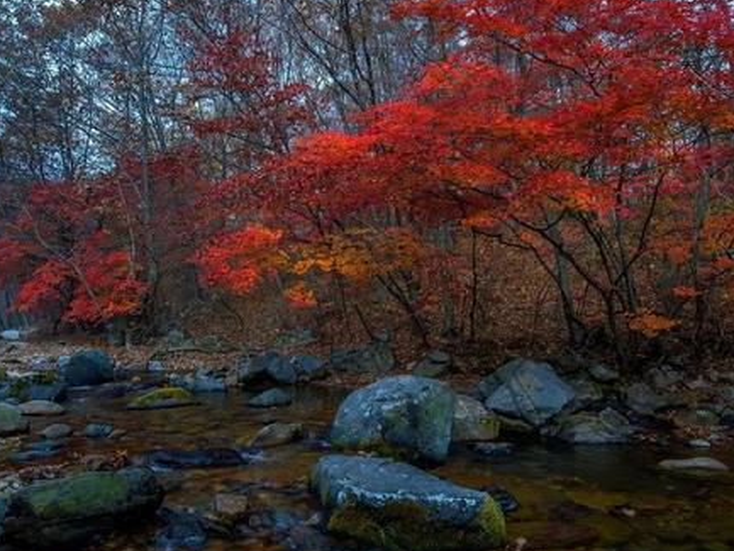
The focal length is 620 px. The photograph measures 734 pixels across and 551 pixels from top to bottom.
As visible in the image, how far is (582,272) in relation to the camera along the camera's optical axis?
949 cm

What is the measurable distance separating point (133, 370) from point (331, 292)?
5.40 meters

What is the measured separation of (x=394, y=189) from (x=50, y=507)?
21.7ft

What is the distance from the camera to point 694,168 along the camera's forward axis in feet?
31.3

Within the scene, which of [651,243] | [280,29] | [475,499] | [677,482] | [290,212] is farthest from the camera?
[280,29]

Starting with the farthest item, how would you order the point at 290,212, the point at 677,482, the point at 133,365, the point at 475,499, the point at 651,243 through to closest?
the point at 133,365, the point at 290,212, the point at 651,243, the point at 677,482, the point at 475,499

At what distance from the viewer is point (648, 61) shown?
7.75 meters

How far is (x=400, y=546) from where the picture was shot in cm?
475

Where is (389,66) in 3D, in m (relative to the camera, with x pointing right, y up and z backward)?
(0.54, 5.47, -16.45)

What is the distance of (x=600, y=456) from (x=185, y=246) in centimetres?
1444

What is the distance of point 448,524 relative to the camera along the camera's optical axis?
474 cm

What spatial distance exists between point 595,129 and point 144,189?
43.5ft

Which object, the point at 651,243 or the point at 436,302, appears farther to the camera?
the point at 436,302

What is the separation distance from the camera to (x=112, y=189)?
18555 millimetres

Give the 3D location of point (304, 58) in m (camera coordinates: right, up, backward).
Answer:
(-2.07, 7.05, -20.09)

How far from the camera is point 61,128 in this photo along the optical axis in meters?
20.2

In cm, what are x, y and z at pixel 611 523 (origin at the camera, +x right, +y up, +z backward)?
(201, -206, -537)

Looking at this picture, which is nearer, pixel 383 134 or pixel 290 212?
pixel 383 134

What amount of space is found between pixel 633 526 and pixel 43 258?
20940mm

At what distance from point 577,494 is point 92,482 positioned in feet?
14.5

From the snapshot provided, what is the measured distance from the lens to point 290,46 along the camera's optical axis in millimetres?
18006

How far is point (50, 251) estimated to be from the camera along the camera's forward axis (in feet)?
61.3

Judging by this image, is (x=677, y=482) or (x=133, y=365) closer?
(x=677, y=482)
